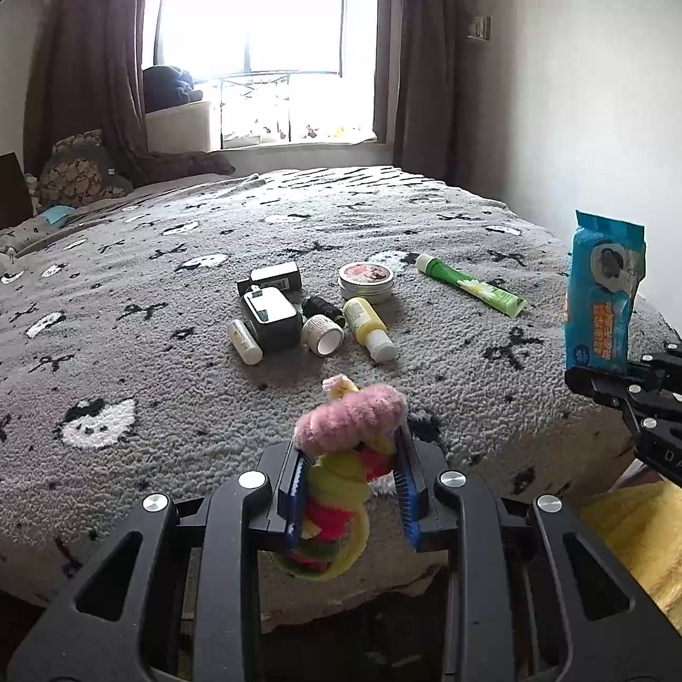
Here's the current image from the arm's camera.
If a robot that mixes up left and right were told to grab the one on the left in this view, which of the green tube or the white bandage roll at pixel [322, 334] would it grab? The green tube
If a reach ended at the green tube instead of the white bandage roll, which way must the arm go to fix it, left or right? Left
